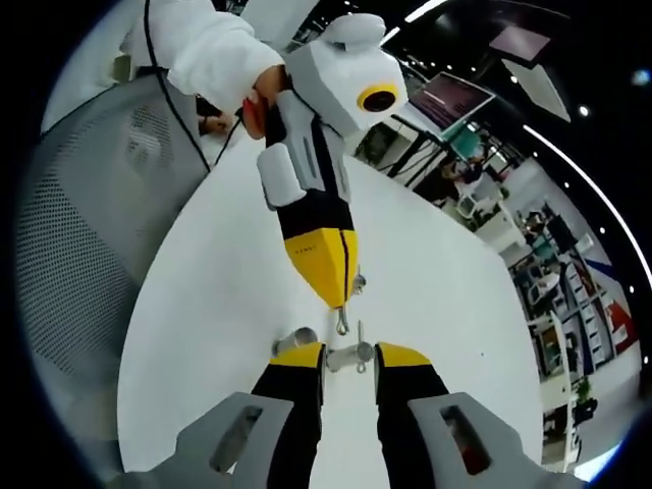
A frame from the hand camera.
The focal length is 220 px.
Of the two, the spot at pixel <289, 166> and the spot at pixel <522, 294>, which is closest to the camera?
The spot at pixel <289, 166>.
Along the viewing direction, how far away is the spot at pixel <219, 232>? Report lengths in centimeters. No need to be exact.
~23 centimeters.
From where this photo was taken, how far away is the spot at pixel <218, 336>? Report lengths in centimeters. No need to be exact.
~17 centimeters.
